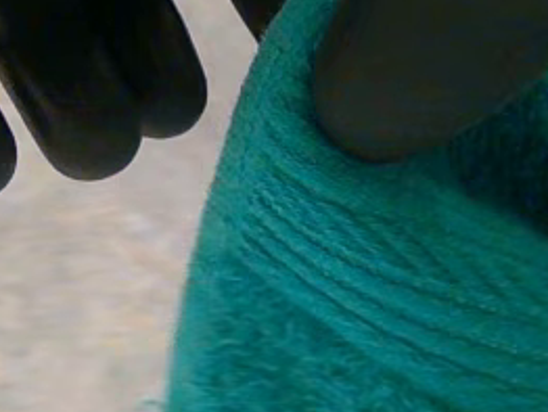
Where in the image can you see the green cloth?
[519,387]

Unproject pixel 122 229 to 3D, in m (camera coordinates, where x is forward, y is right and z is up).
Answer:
(0.742, -0.139, -0.021)

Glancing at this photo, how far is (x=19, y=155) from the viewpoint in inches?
27.87

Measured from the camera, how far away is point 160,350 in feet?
2.480

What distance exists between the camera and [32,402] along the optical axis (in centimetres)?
71.2

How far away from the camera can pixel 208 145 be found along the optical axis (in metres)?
0.773

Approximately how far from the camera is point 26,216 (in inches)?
27.93

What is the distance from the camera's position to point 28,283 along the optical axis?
71.0 cm

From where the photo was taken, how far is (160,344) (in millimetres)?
756

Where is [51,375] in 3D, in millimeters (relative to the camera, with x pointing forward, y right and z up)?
(718, -199, -151)

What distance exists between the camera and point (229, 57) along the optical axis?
30.74 inches
